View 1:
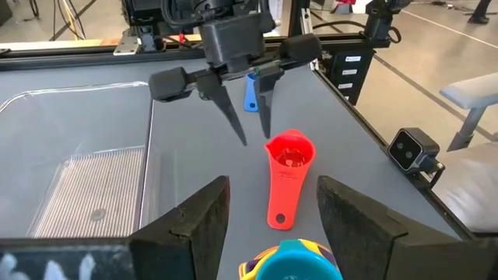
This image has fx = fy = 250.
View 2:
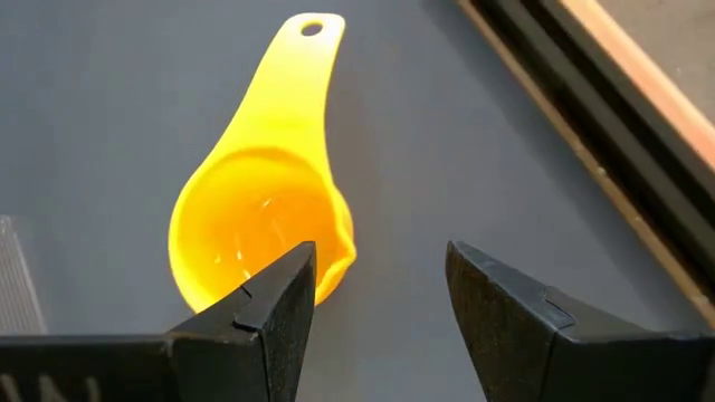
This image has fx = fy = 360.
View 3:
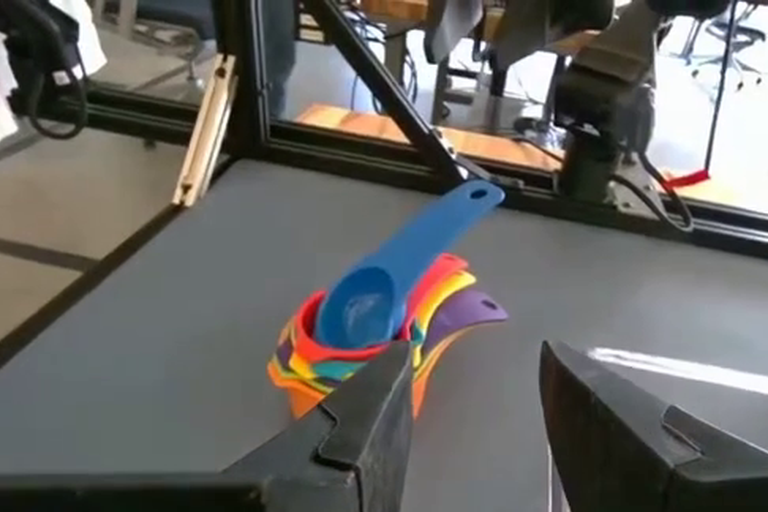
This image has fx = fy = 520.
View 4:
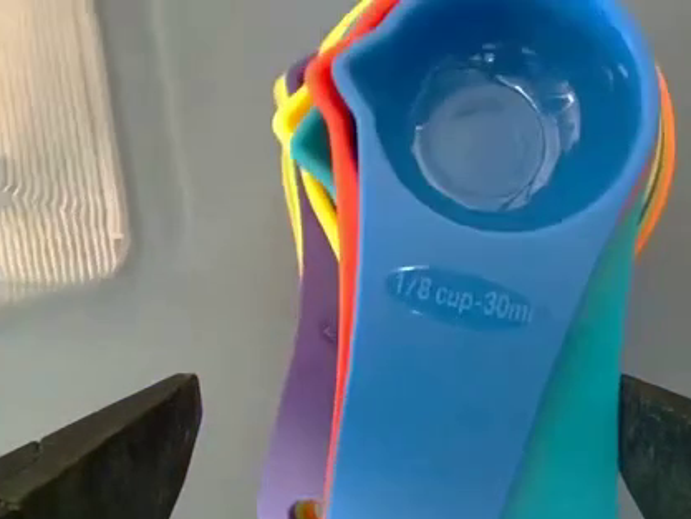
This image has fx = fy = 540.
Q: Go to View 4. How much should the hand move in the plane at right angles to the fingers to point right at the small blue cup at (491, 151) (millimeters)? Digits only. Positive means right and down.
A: [+14, -48]
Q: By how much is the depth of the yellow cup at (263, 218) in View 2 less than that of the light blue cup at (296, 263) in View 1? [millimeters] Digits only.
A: 27
